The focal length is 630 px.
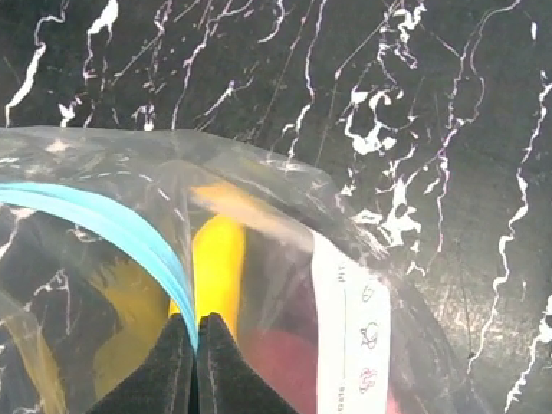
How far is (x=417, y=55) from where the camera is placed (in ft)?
1.30

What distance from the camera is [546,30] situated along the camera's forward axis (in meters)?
0.39

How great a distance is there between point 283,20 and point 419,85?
0.09 meters

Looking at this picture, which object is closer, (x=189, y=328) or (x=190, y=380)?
(x=190, y=380)

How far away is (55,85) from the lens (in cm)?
40.6

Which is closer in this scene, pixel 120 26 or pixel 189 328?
pixel 189 328

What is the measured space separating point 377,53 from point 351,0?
39mm

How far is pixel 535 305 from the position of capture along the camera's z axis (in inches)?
14.12

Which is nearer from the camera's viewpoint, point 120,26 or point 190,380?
point 190,380

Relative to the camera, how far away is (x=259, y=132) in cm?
39.0

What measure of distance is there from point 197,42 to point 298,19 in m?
0.07

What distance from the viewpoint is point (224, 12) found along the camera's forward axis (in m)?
0.41

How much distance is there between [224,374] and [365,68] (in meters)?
0.32

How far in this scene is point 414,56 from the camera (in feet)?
1.29

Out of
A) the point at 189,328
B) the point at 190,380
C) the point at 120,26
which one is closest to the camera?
the point at 190,380

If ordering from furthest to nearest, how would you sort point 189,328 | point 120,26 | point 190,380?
point 120,26, point 189,328, point 190,380

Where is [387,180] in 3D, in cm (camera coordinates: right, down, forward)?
(6.4, -1.5, 37.9)

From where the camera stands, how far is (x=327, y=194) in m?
0.38

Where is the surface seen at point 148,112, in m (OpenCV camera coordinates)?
(-0.082, -0.060, 0.398)

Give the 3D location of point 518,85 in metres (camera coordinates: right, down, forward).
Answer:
(0.140, -0.070, 0.387)

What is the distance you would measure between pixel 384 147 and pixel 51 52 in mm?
228

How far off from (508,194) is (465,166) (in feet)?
0.09

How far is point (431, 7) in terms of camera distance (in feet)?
1.32
